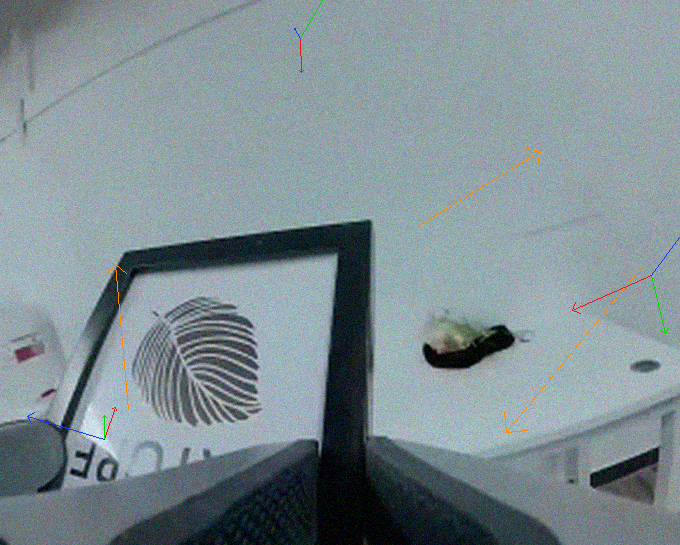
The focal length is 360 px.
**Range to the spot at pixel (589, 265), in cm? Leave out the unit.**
110.3

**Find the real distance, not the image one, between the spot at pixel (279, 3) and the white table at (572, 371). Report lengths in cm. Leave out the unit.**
154.9

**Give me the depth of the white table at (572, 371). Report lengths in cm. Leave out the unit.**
77.4

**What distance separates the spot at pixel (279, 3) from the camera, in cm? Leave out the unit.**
115.4

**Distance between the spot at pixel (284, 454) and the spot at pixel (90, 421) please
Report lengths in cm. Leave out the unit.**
10.8

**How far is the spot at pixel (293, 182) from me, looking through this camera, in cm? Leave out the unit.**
121.0

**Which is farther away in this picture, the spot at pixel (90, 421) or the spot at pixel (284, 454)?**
spot at pixel (90, 421)

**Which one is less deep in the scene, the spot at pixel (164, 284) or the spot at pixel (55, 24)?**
spot at pixel (164, 284)

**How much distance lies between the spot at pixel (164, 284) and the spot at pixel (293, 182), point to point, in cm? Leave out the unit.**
108.8

